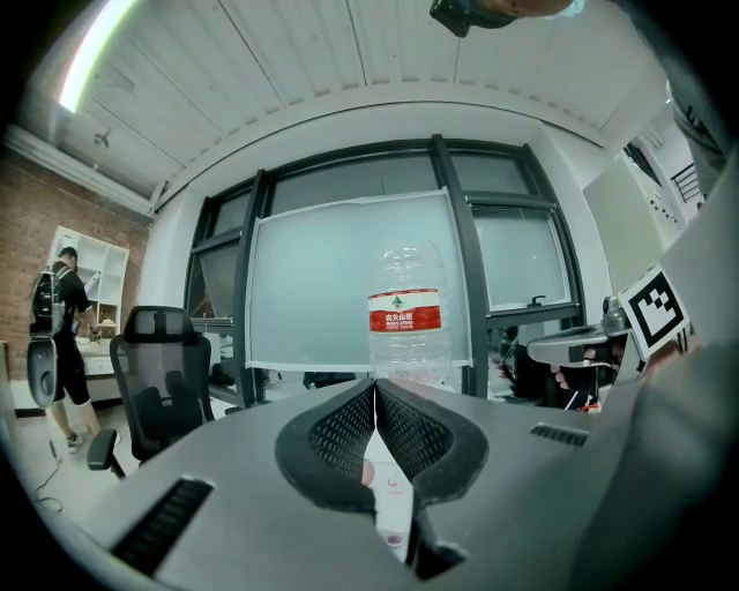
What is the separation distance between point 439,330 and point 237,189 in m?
2.304

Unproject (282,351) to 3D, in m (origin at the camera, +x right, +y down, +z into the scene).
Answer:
(-0.645, 0.413, 1.148)

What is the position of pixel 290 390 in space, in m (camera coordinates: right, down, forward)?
(-0.616, 0.732, 1.156)

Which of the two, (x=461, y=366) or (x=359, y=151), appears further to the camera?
(x=359, y=151)

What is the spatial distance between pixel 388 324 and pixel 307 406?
0.356m

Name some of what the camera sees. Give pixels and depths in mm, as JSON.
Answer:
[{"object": "bottle", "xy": [407, 311], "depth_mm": 406}]

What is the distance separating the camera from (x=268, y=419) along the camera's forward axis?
2.38 inches

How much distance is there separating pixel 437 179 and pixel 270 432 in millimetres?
1597

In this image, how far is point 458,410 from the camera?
6.5cm

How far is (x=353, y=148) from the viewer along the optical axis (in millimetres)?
1244

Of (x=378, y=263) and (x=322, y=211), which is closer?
(x=378, y=263)

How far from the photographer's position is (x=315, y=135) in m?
1.099

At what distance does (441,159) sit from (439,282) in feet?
4.068

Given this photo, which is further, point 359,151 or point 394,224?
point 359,151

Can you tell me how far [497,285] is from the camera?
38.22 inches

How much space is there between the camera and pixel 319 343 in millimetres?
1111

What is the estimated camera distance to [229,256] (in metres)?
1.343

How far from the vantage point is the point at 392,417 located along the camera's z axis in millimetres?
86
